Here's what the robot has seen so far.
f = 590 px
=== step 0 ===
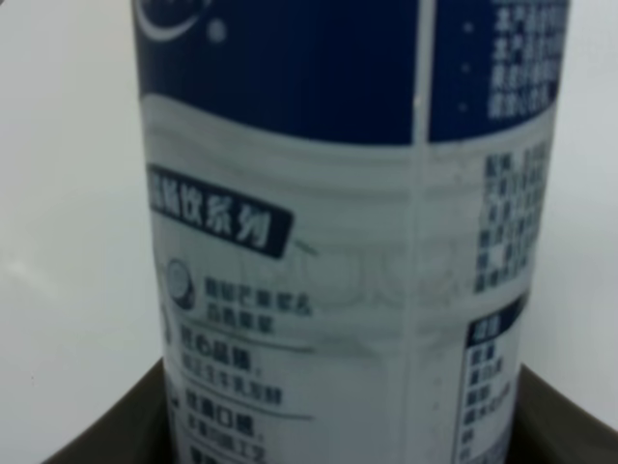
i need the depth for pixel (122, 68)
About 45.4 cm
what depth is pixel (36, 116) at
About 44.6 cm
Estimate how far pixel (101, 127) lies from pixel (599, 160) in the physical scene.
About 35.1 cm
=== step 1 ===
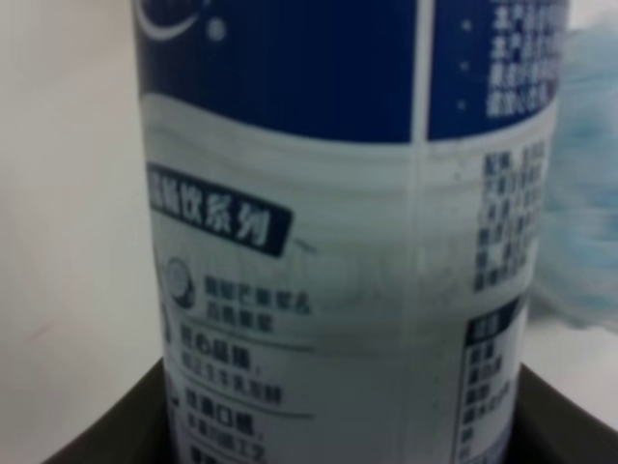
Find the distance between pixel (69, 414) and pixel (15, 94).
About 17.5 cm
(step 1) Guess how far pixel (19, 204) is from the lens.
About 31.8 cm
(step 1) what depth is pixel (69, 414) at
About 30.3 cm
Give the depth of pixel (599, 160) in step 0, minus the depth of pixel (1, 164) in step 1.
7.4 cm
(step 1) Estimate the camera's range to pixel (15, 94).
About 32.7 cm
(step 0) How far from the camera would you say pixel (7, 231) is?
About 41.6 cm
